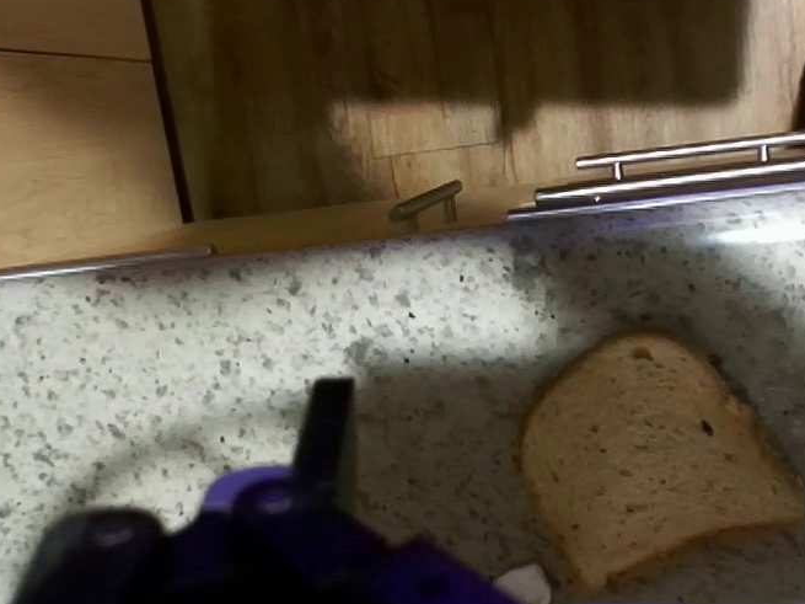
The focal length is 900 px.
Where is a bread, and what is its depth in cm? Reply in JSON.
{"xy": [651, 469], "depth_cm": 34.9}
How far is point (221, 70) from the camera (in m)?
1.315
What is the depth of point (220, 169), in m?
1.342
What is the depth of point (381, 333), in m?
0.380
